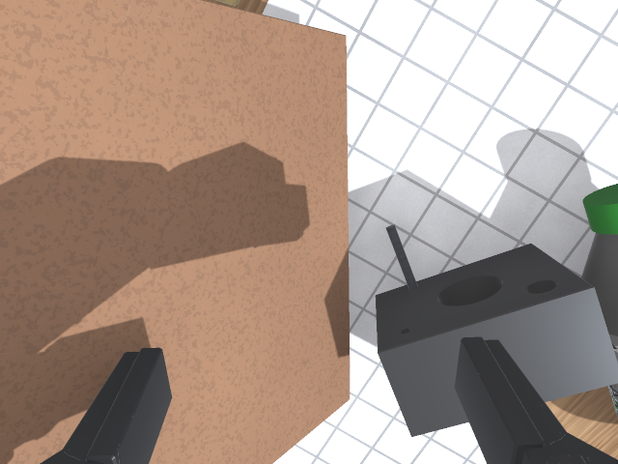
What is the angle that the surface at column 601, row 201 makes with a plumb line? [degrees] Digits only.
1
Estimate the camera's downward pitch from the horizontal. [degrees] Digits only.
75
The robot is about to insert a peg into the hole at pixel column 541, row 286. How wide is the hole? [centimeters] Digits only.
1.1
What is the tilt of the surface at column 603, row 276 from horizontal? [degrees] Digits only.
71
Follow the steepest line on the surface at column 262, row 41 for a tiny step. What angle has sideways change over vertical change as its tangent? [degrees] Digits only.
32
